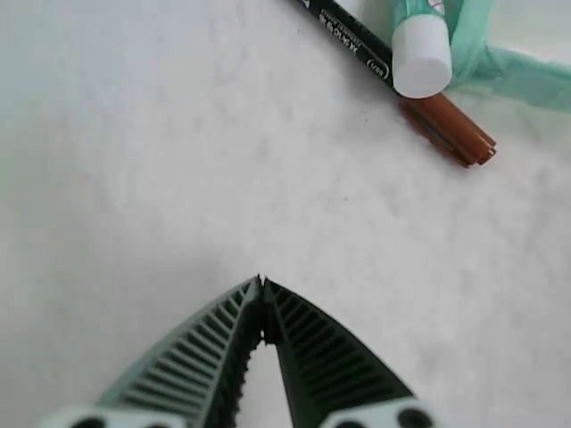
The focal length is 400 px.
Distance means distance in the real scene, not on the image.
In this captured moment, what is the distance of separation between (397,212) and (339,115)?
0.05m

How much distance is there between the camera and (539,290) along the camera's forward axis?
151 millimetres

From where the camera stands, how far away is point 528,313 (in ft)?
0.49

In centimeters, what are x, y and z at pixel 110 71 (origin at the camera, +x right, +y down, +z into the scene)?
(-8.2, -6.4, 18.6)

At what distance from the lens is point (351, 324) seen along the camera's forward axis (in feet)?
0.51

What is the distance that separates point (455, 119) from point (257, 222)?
0.291 ft

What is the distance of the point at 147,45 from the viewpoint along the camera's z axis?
18.8cm

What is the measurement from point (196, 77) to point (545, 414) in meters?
0.19

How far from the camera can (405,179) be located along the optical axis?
0.16 metres

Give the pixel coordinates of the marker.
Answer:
[388, 80]

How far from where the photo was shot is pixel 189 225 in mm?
165

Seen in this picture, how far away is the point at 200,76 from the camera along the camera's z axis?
18.1 centimetres

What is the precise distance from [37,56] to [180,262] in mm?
126

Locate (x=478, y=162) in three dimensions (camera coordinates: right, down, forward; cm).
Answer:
(7.6, -1.9, 16.1)

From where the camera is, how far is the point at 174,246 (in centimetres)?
16.3
